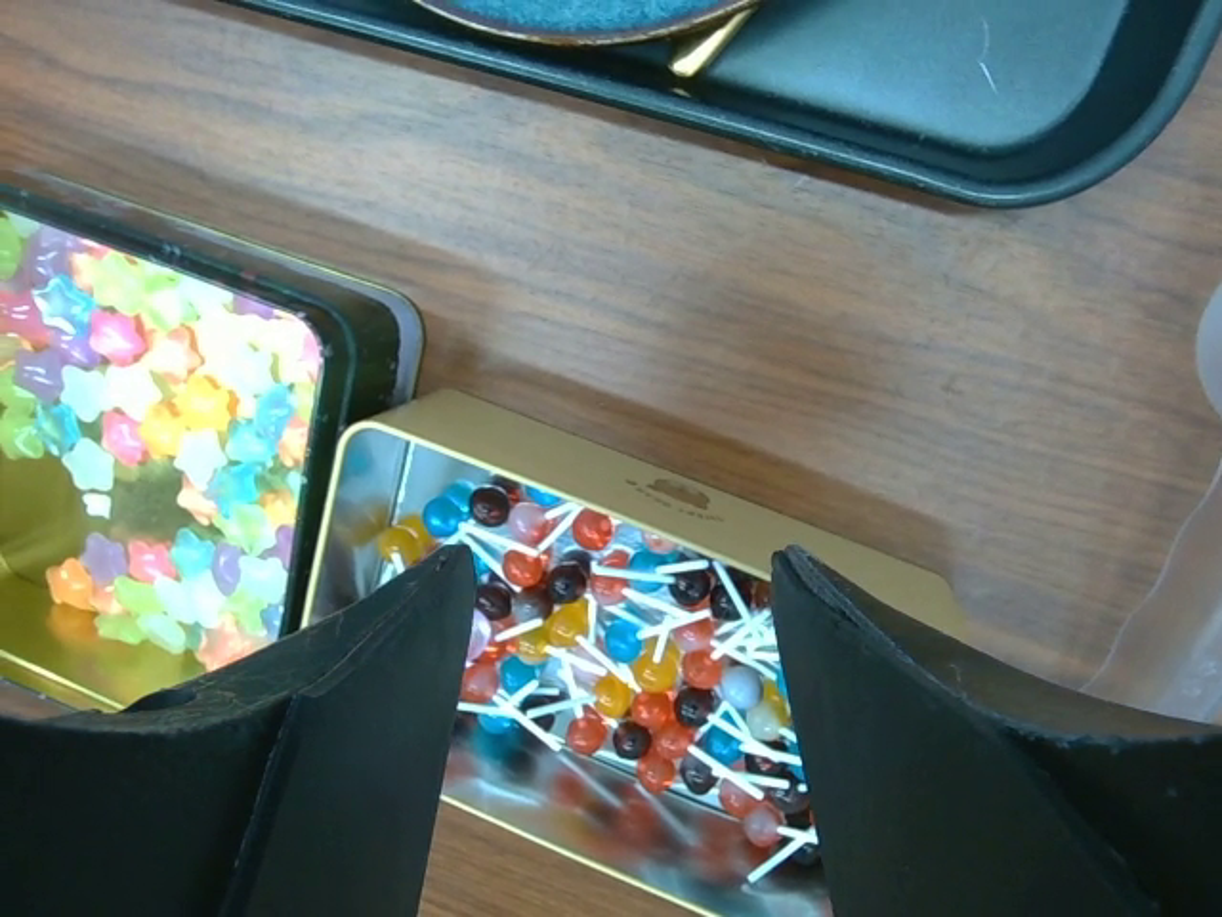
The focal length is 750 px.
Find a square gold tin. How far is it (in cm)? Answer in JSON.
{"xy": [579, 807], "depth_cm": 26.3}
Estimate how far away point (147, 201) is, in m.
0.261
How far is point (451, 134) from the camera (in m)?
0.232
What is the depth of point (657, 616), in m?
0.252
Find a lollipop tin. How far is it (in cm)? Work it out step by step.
Position in the image: (625, 736)
Edge pixels: (530, 837), (675, 475)
Size in pixels = √((675 − 530)² + (837 − 475)²) = 390 px
Real size ≈ 12.8 cm
Depth = focal length × real size ÷ size in pixels = 750 × 12.8 ÷ 390 = 24.6 cm
